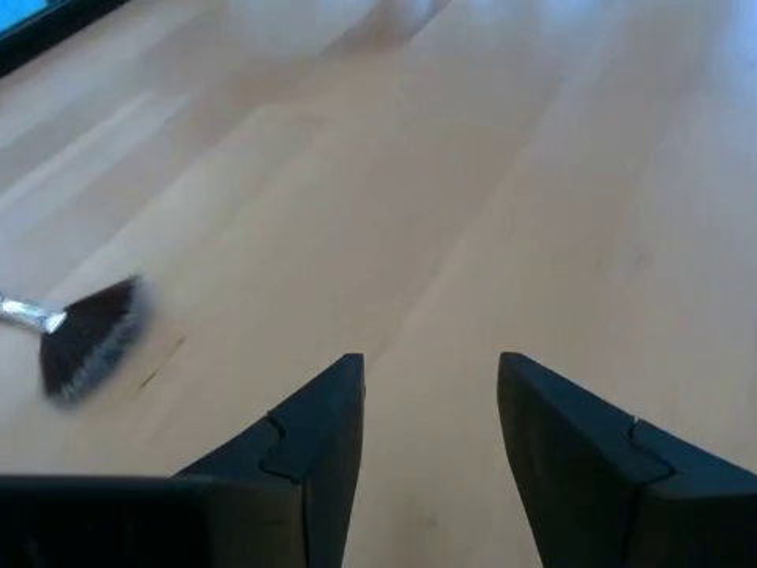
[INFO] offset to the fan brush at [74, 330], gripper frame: 11.6 centimetres to the left; 2.1 centimetres down; 6.9 centimetres forward.
